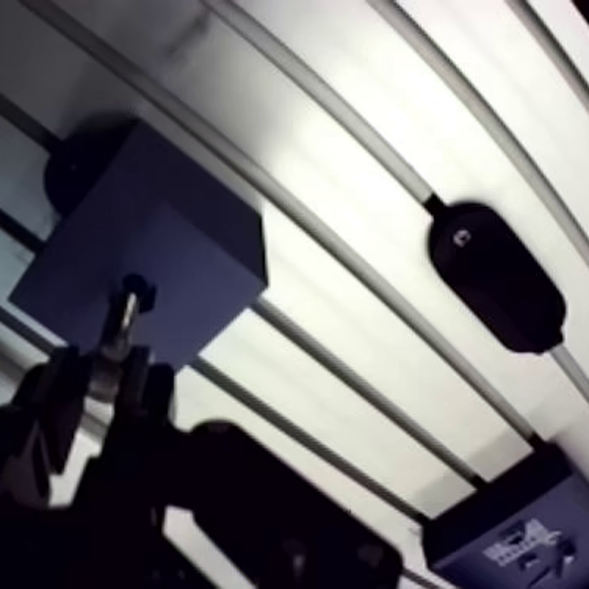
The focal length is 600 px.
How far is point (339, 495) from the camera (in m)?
0.384
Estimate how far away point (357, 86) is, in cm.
25.1
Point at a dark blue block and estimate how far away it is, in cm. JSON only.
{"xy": [160, 226], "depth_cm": 21.5}
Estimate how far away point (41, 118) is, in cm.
26.4
